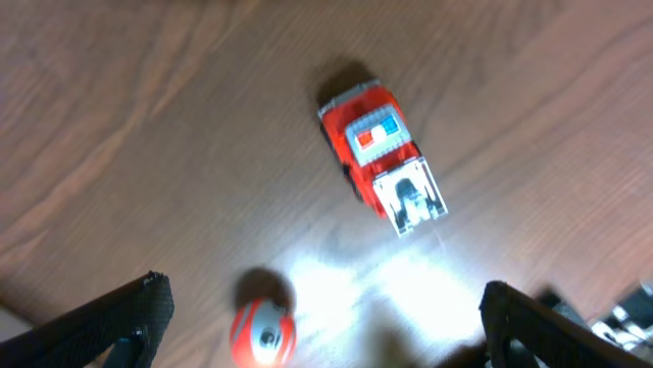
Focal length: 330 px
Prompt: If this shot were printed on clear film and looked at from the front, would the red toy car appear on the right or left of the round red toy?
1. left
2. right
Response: 2.

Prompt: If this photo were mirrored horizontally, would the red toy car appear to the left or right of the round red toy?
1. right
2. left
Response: 2.

